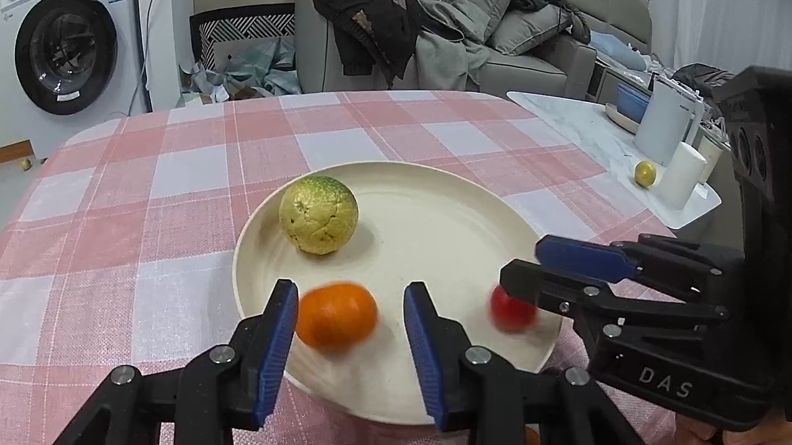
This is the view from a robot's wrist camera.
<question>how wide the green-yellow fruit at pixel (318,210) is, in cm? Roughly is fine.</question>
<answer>Looks like 5 cm.</answer>
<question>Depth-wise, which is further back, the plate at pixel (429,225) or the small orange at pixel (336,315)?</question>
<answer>the plate</answer>
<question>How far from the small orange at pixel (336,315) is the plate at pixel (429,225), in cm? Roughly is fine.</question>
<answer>The distance is about 14 cm.</answer>
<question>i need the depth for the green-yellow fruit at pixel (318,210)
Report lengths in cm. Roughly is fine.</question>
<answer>Roughly 22 cm.</answer>
